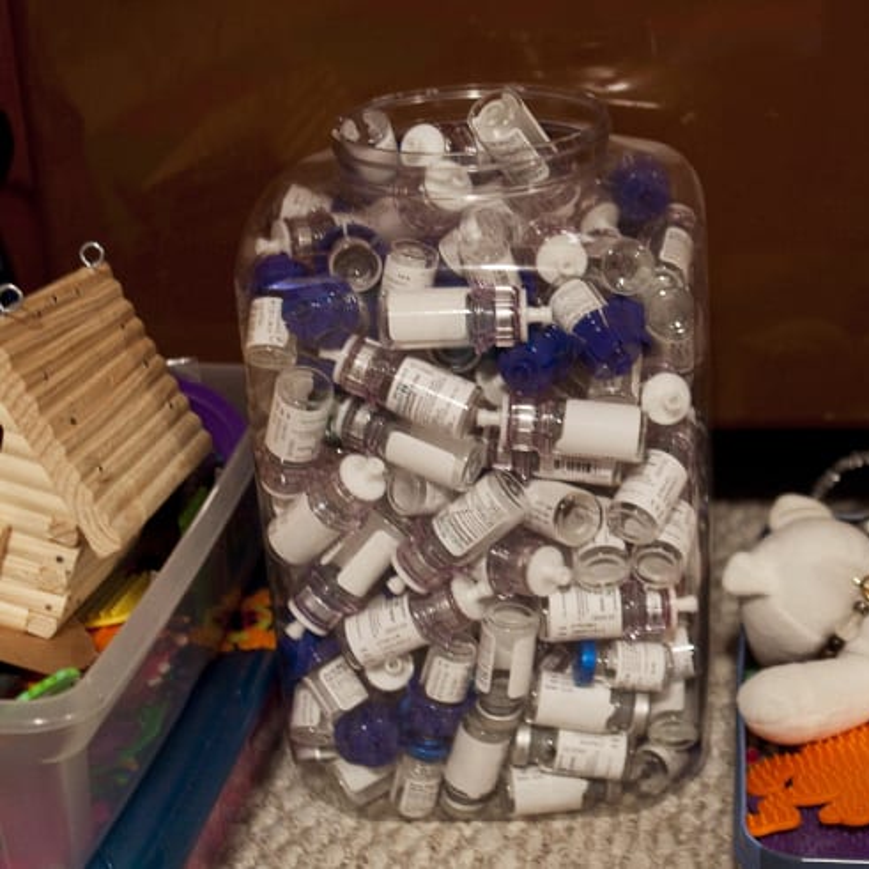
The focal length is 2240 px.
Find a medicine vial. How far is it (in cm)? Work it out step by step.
Position in the image: (457, 317)
Edge pixels: (381, 319), (551, 315)
Size in pixels = sqrt((551 - 381)^2 + (319 - 315)^2) = 170 px
Actual size ≈ 6.0 cm
Distance from the camera = focal length * actual size / size in pixels = 2240 * 6.0 / 170 = 79.1 cm
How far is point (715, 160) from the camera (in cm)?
88.8
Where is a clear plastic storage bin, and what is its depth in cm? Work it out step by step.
Position in the image: (485, 452)
Edge pixels: (469, 85), (501, 813)
Size in pixels = sqrt((501 - 469)^2 + (813 - 85)^2) = 729 px
Actual size ≈ 26.5 cm
Distance from the camera = focal length * actual size / size in pixels = 2240 * 26.5 / 729 = 81.4 cm
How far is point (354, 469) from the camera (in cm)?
80.8
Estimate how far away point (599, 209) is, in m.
0.833
